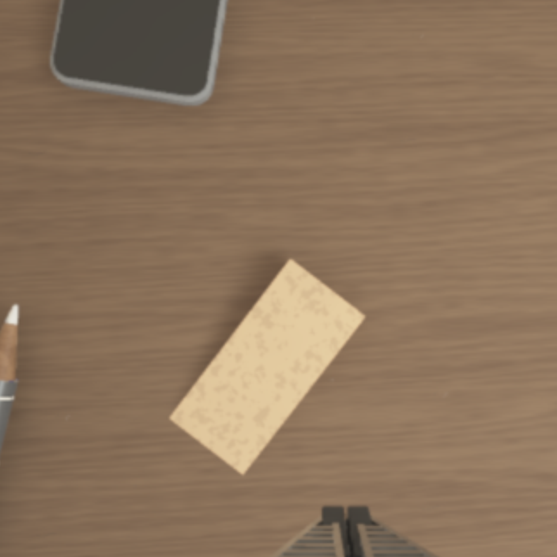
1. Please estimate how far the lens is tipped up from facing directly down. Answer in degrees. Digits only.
5
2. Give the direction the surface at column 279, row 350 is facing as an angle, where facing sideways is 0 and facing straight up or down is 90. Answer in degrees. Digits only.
81
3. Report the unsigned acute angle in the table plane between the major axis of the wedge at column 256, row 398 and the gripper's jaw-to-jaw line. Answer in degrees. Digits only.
53
